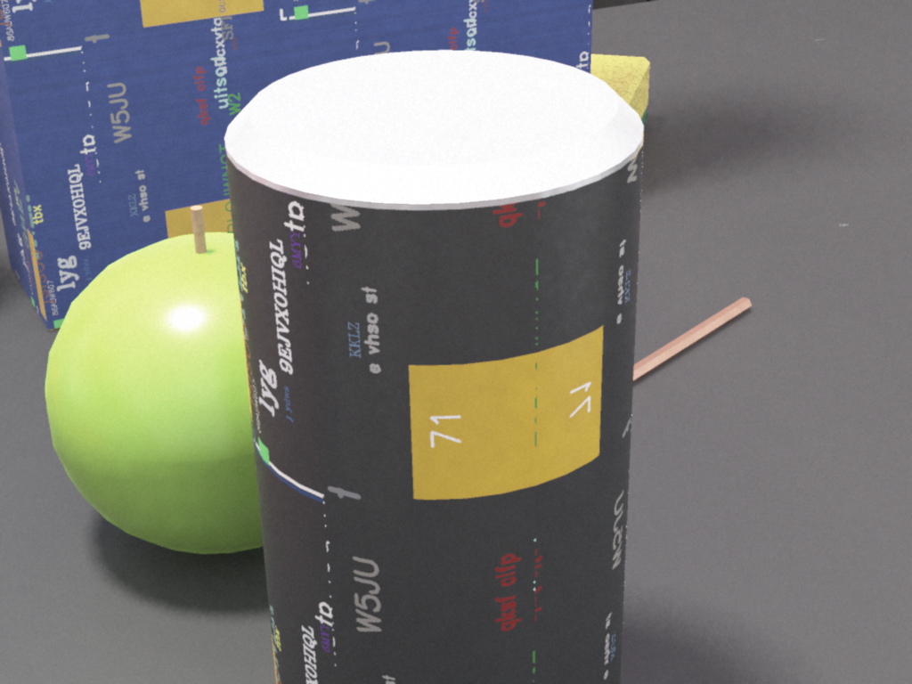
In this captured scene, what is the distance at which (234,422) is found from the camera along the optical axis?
291 mm

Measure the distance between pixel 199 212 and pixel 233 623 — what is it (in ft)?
0.287

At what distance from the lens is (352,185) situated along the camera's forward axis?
20.2cm

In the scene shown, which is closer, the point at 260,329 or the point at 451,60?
the point at 260,329

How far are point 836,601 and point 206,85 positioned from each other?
232 millimetres

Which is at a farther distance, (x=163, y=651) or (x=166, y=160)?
(x=166, y=160)

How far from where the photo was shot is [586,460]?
0.230 meters

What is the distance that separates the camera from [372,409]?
8.52 inches

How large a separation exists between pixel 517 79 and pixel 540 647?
9.4cm

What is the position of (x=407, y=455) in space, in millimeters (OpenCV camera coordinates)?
(-7, 17, 219)

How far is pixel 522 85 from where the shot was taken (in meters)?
0.234

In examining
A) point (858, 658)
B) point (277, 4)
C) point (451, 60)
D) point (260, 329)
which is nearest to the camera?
point (260, 329)

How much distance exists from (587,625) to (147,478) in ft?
0.329

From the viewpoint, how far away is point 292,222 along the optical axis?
0.684ft

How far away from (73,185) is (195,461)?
15.4 centimetres

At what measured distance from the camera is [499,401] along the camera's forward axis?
21.5cm

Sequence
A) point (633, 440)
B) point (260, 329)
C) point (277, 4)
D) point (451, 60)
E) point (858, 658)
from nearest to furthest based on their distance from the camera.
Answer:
point (260, 329)
point (451, 60)
point (858, 658)
point (633, 440)
point (277, 4)

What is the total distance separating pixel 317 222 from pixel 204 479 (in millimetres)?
104

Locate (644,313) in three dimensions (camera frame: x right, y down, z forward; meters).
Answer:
(0.057, -0.008, 0.434)

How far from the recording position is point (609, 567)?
0.813 feet

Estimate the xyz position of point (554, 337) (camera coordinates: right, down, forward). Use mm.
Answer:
(15, -1, 215)

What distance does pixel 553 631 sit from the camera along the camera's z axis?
0.789ft

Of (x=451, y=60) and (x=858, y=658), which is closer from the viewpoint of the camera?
(x=451, y=60)
